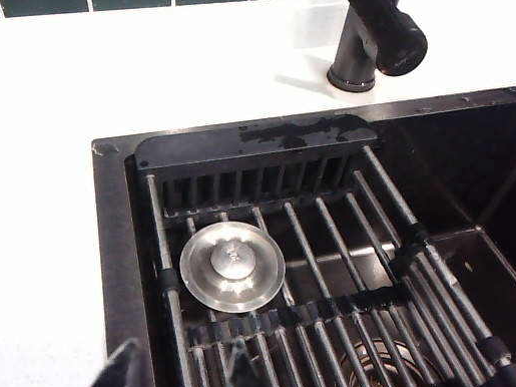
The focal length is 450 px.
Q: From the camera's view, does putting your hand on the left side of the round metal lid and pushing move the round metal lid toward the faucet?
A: yes
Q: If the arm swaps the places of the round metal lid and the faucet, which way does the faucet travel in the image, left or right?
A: left
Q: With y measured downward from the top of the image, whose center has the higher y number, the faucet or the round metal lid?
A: the round metal lid
